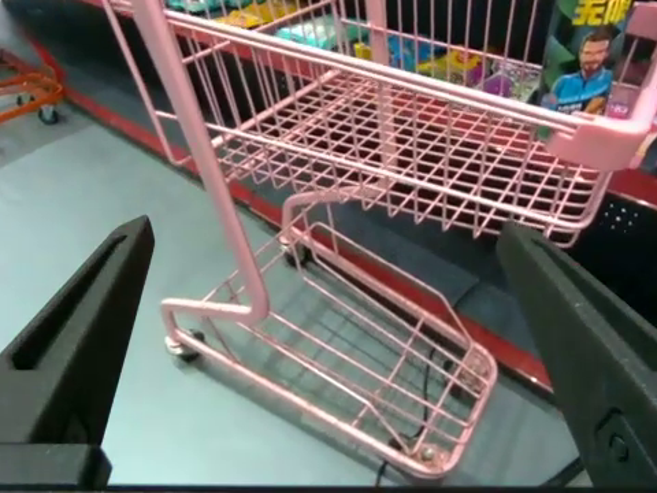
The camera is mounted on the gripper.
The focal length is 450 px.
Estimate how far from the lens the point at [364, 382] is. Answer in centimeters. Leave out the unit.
90.7
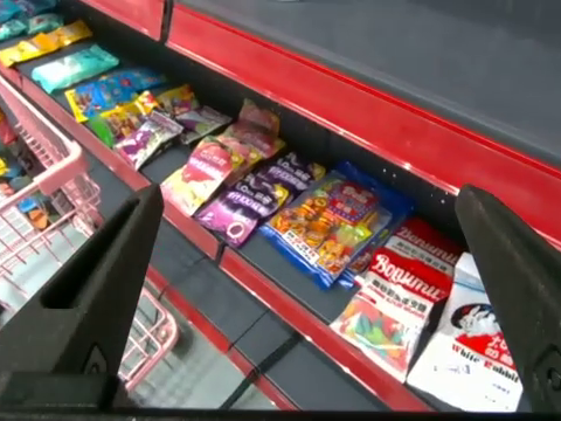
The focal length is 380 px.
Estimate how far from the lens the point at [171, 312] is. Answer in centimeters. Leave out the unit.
112.0
